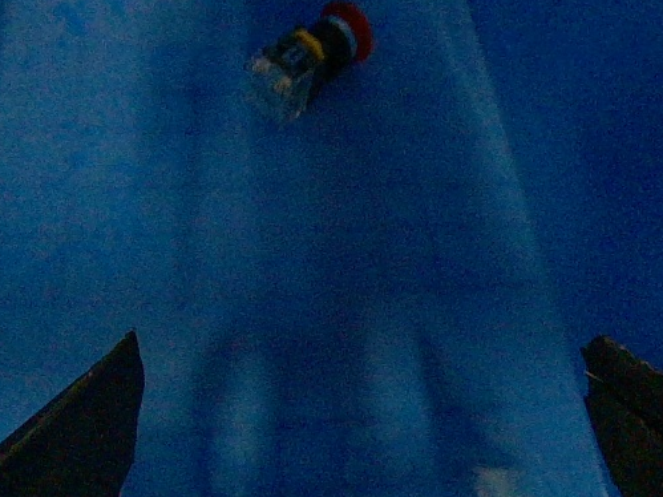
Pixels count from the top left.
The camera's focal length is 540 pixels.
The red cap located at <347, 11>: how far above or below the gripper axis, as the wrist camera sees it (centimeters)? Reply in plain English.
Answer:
Jog 3.1 cm up.
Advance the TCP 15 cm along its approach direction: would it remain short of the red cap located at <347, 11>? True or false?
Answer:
true
